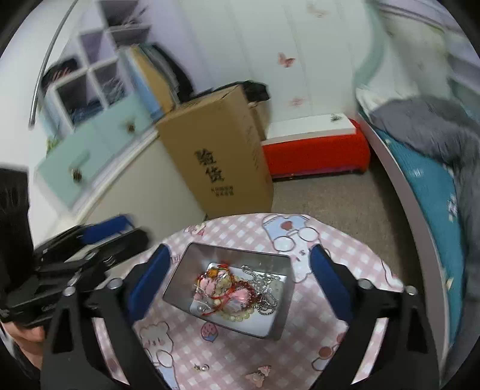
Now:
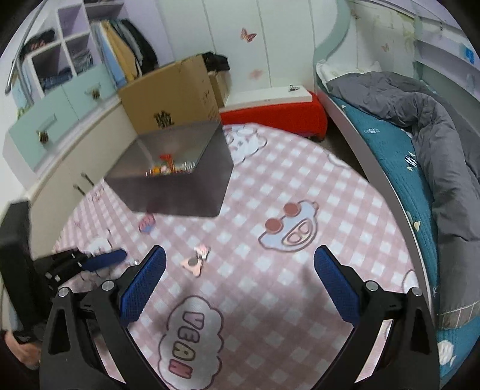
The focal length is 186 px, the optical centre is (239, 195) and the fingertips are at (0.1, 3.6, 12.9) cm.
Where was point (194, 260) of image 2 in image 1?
[258, 376]
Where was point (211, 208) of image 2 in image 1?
[274, 333]
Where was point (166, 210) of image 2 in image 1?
[229, 327]
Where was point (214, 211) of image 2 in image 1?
[276, 336]
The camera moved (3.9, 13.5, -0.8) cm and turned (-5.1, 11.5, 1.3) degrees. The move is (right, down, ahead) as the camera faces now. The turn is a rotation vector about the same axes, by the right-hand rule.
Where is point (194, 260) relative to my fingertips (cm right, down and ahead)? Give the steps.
In image 1: (258, 376)
Lens distortion: too large to triangulate
Depth by eye ≈ 16.5 cm
Right of the camera ≈ -4.3 cm
Down from the camera ≈ 6.1 cm
Offset = (right, down, depth) - fingertips = (-4.3, 6.1, 16.5) - (0.1, 3.6, 12.9) = (-4.4, 2.5, 3.6) cm
Between the fingers? no
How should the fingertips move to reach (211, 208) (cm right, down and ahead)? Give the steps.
In image 1: (274, 333)
Lens distortion: too large to triangulate
Depth by eye ≈ 19.0 cm
Right of the camera = (x - centre x) × depth / focal length = (211 - 239) × 19.0 / 186 = -2.9 cm
Down from the camera = (y - centre y) × depth / focal length = (208 - 195) × 19.0 / 186 = 1.3 cm
Offset = (right, down, depth) - fingertips = (-2.9, 1.3, 19.0) - (0.1, 3.6, 12.9) = (-3.0, -2.3, 6.1) cm
Between the fingers? no
